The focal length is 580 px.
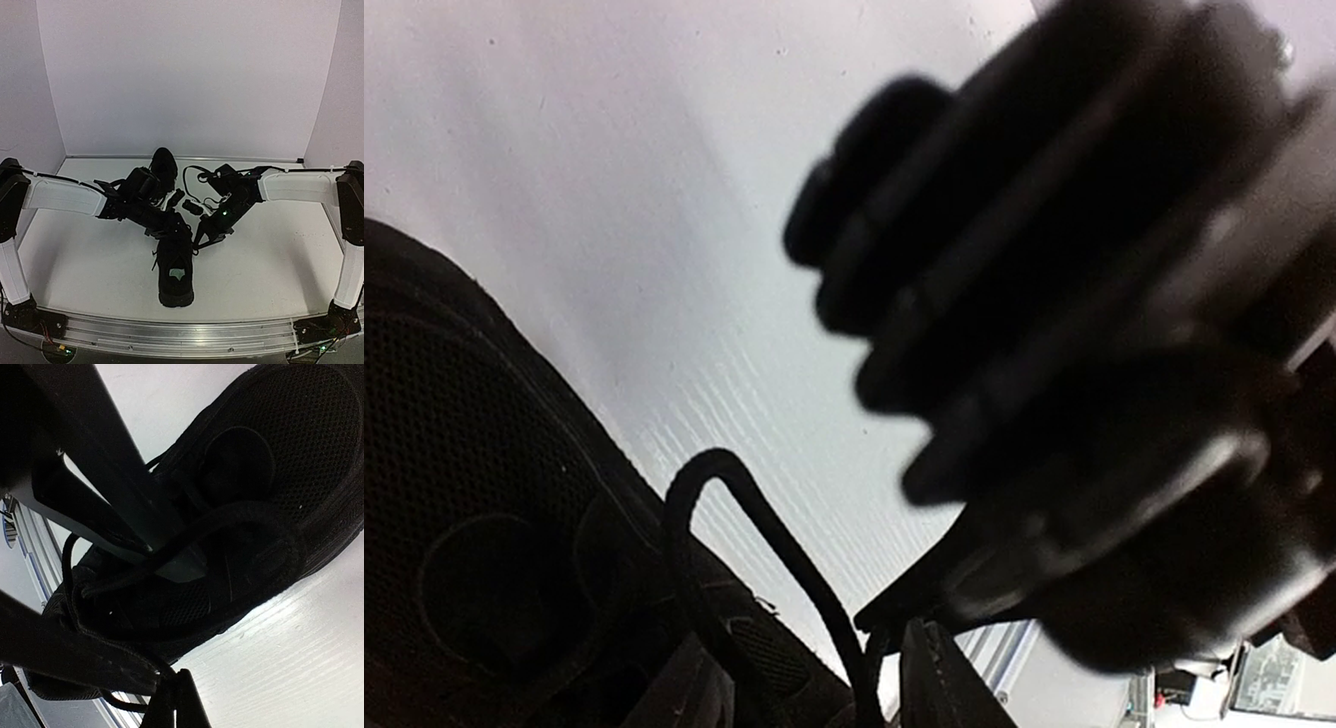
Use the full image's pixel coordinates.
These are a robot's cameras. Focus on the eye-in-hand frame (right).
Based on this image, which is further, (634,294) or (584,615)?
(634,294)

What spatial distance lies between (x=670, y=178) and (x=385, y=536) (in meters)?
0.148

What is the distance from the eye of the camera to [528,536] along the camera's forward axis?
0.086 m

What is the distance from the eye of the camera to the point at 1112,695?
0.616m

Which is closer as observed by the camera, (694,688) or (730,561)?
(694,688)

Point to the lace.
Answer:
[742,496]

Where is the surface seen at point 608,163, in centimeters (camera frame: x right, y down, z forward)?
(-7.6, -6.3, 16.6)

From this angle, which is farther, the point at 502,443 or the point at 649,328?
the point at 649,328

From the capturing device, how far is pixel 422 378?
3.06 inches

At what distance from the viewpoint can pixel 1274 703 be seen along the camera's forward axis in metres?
2.252

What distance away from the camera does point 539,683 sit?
3.14 inches

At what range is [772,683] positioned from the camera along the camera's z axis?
114 millimetres

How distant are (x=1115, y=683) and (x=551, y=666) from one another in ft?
2.480

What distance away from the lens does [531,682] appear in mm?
79

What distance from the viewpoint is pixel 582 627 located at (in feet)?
0.283

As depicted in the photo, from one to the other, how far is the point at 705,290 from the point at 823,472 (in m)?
0.092

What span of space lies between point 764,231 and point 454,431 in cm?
15.4

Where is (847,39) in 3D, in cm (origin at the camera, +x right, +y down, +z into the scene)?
(0.0, -15.7, 25.4)
